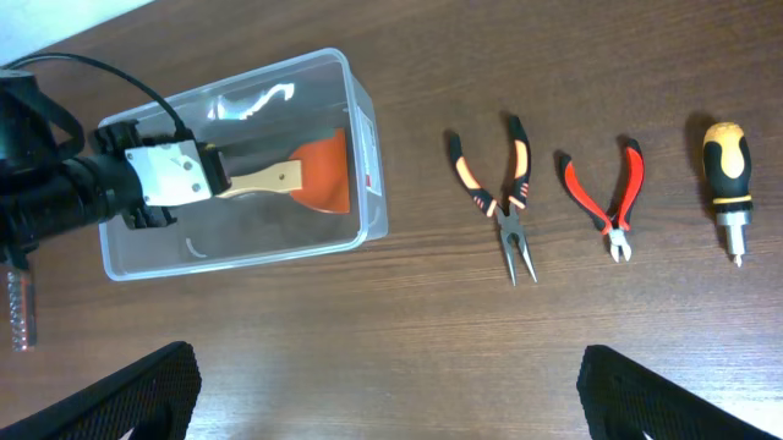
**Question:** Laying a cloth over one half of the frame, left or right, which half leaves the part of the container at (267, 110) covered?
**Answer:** left

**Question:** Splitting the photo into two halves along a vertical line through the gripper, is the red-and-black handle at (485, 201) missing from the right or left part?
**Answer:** left

